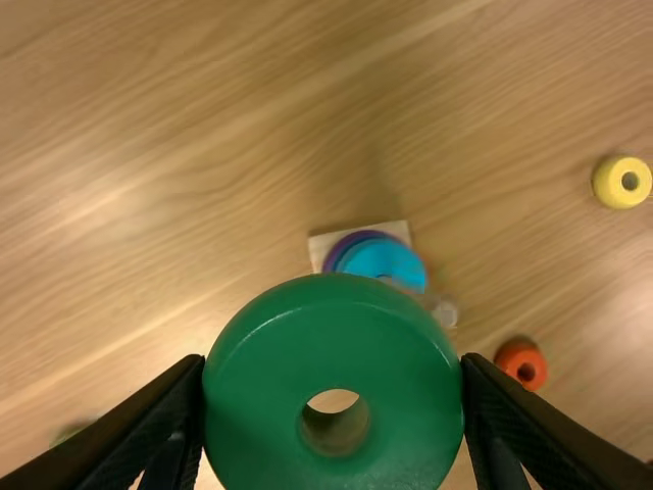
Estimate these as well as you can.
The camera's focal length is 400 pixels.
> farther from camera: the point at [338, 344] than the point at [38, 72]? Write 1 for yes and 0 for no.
0
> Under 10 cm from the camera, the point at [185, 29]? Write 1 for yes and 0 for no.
0
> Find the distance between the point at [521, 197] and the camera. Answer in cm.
36.5 cm
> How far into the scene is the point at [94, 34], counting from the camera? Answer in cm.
31.9 cm
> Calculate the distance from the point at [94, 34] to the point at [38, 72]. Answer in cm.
5.4 cm
